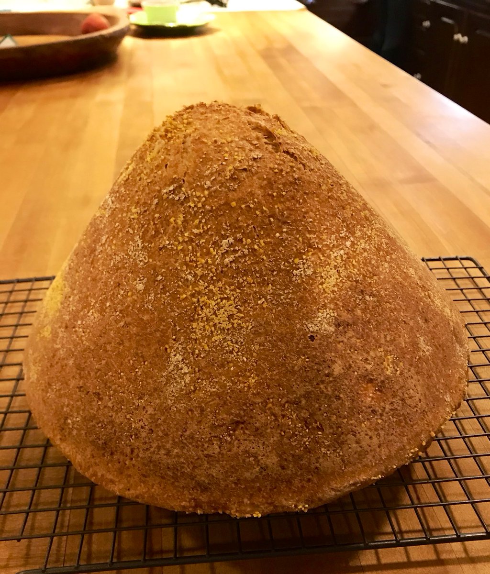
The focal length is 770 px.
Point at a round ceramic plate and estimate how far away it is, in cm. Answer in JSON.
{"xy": [170, 25], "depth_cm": 186.1}
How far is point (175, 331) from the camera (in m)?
0.758
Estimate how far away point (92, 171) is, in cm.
124.5
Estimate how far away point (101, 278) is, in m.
0.785
